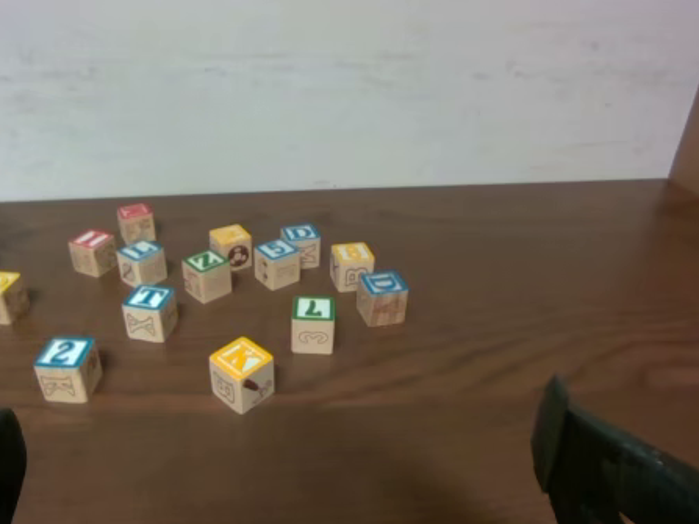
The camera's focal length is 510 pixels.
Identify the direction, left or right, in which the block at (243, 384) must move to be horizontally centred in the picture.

Right

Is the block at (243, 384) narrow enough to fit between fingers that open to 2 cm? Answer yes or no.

No

